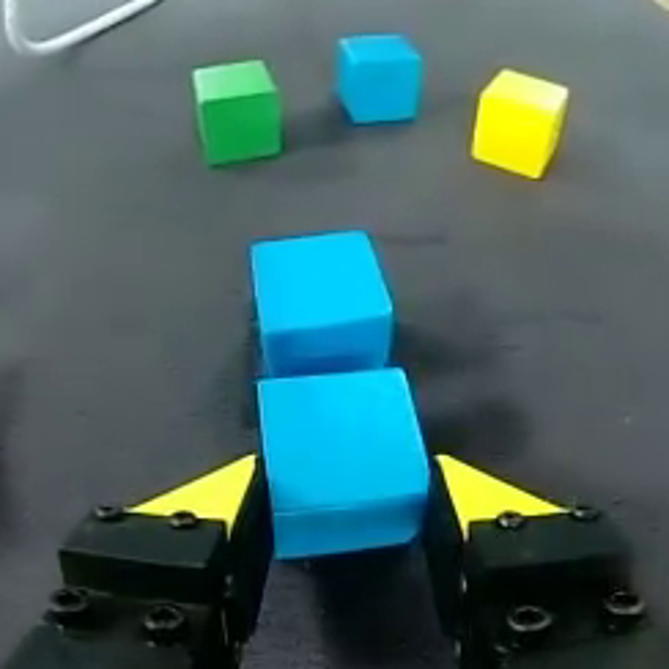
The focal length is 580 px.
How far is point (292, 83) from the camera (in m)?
0.28
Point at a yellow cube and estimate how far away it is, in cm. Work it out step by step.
Location: (519, 124)
Edges: (478, 112), (558, 134)
Span in the image = √((558 - 478)² + (134 - 112)²) = 83 px
Physical span ≈ 3.2 cm
Depth = focal length · physical span / span in the image = 580 · 3.2 / 83 = 22.4 cm
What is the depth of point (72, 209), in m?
0.20
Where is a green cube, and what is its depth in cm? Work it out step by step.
Location: (237, 97)
Edges: (200, 118), (281, 107)
Span in the image = √((281 - 200)² + (118 - 107)²) = 82 px
Physical span ≈ 3.1 cm
Depth = focal length · physical span / span in the image = 580 · 3.1 / 82 = 21.9 cm
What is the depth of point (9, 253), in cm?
17.9
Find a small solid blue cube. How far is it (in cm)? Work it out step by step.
Location: (341, 445)
Edges: (267, 471), (425, 451)
Span in the image = √((425 - 267)² + (471 - 451)²) = 159 px
Physical span ≈ 2.9 cm
Depth = focal length · physical span / span in the image = 580 · 2.9 / 159 = 10.6 cm
